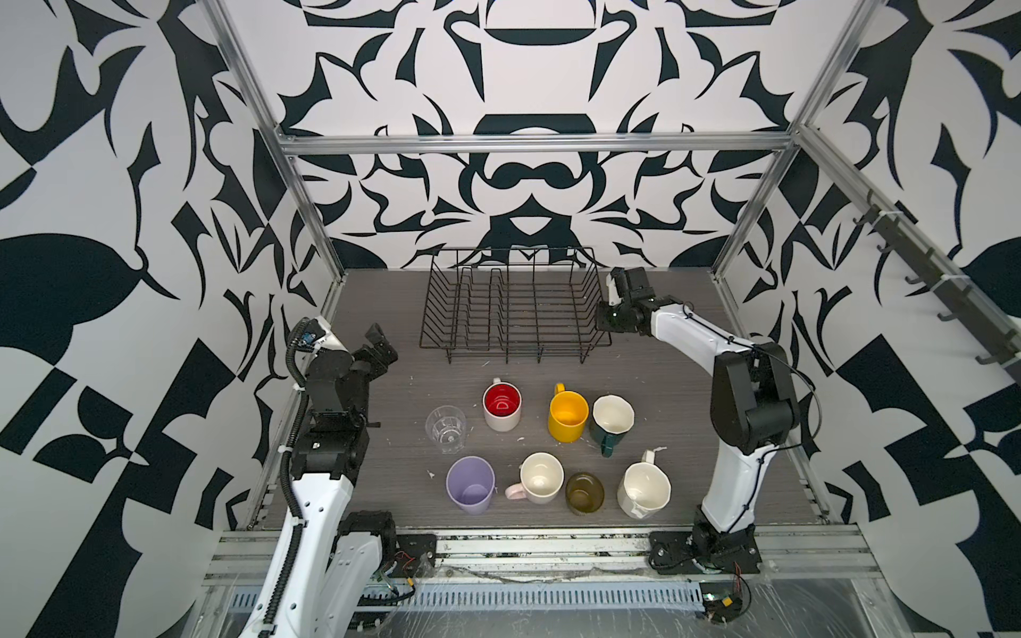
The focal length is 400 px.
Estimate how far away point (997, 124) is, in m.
0.562
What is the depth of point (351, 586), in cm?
55.8
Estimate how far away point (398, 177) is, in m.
1.035
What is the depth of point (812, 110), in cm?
88.0
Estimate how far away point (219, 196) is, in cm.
77.9
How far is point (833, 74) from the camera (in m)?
0.826
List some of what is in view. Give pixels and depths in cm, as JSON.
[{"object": "dark green mug white inside", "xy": [614, 414], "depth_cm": 85.4}, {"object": "clear glass tumbler", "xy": [445, 427], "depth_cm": 91.0}, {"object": "lavender plastic cup", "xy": [470, 483], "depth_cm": 83.6}, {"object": "white mug red inside", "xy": [501, 401], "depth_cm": 93.7}, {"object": "cream white mug", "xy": [645, 487], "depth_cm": 83.2}, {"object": "yellow mug", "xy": [568, 412], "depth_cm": 91.4}]
